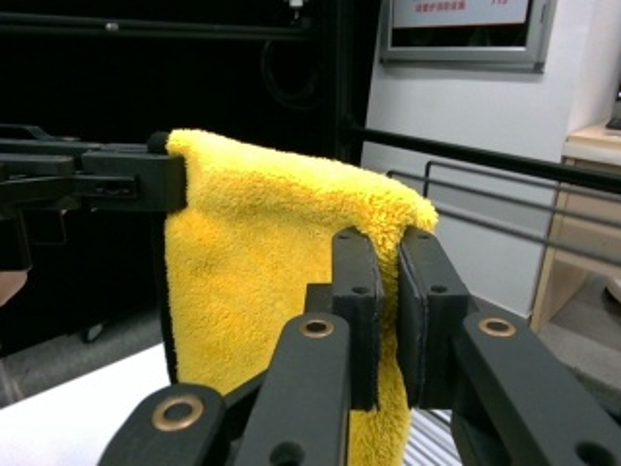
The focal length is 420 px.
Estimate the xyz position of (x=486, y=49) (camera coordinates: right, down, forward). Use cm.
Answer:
(56.9, -59.4, 131.9)

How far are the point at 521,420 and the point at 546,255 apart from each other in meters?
1.56

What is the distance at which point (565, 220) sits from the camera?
1330 mm

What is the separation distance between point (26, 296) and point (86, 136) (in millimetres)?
589

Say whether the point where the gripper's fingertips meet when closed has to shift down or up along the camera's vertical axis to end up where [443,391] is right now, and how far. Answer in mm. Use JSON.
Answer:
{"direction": "down", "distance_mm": 24}

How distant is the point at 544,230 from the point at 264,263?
1.44 metres

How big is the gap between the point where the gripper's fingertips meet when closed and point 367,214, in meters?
0.01

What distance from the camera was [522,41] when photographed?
4.056 ft

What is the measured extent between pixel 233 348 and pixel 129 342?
5.267 ft

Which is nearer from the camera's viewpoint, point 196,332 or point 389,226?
point 389,226

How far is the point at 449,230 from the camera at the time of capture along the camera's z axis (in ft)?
5.38

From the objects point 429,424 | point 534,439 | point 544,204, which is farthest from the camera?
point 544,204

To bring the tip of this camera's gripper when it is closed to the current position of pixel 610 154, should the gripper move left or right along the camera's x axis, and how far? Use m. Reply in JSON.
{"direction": "right", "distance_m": 0.839}

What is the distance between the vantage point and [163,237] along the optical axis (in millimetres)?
205

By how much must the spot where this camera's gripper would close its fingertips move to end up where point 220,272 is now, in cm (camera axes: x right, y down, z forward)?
(-5.3, 0.9, 5.8)

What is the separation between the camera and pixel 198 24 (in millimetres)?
1212

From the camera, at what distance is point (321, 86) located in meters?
1.53

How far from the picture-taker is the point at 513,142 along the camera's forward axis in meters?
1.35

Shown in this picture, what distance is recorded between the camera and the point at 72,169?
6.91 inches

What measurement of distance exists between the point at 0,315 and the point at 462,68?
1711 millimetres

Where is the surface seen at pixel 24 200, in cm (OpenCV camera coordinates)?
(-10.5, -1.2, 16.3)

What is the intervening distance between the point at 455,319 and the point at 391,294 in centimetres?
2.2

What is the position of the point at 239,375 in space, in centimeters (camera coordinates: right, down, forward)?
(-2.7, 5.5, 16.6)

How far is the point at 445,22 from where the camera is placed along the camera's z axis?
1408 millimetres

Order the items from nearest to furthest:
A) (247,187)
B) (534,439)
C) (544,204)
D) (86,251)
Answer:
(534,439), (247,187), (544,204), (86,251)

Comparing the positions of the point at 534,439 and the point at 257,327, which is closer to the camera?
the point at 534,439

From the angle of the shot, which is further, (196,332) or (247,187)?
(196,332)
